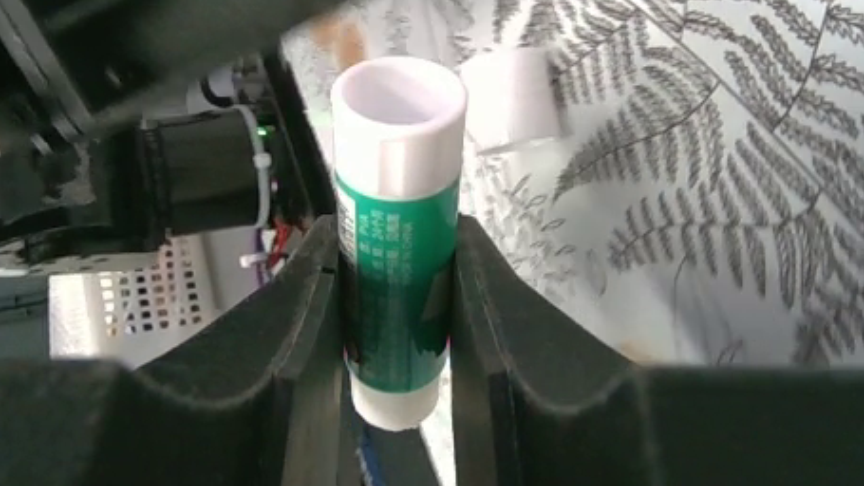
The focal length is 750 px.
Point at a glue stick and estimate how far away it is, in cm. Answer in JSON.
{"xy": [397, 107], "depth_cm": 10.5}
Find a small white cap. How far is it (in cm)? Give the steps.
Position in the image: (511, 103)
Edges: (498, 49), (519, 147)
Size in pixels = sqrt((519 - 498)^2 + (147 - 49)^2) = 100 px
Actual size: about 2.4 cm
Distance = focal length * actual size / size in pixels = 750 * 2.4 / 100 = 18.0 cm
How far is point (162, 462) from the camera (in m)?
0.044
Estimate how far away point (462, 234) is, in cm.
13.4
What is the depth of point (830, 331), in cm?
11.3
